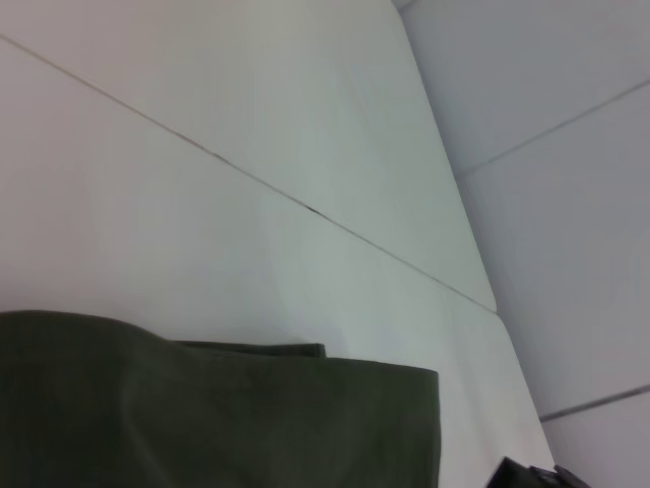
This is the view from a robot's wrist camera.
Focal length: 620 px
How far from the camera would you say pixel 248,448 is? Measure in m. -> About 0.27 m.
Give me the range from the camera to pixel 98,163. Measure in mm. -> It's roughly 307 mm from the lens.
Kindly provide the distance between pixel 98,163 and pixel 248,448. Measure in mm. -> Straight line: 156 mm.
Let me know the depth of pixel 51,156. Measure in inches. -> Looks like 11 in.
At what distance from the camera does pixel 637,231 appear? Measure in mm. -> I'd estimate 811 mm.
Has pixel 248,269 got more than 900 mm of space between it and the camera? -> No
